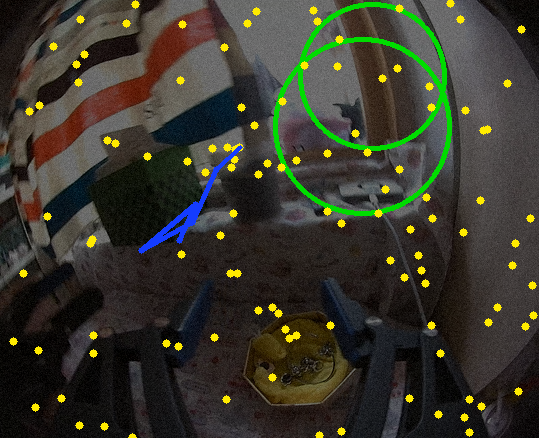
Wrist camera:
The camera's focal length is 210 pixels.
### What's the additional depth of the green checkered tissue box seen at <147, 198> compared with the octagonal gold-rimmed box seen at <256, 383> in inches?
3.4 in

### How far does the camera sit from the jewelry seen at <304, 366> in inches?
7.6 in

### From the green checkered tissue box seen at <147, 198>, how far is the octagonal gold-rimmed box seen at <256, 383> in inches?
10.5 in

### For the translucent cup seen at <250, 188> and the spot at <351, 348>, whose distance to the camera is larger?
The translucent cup seen at <250, 188>

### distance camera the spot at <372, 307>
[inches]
11.4 in

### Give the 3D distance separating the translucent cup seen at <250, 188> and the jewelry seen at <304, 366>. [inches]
9.0 in

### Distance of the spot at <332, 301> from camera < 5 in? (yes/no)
Yes

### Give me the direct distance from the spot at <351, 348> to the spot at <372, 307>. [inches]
11.0 in

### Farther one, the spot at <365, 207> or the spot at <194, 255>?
The spot at <194, 255>

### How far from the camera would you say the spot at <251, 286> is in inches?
12.6 in

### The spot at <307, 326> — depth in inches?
8.9 in

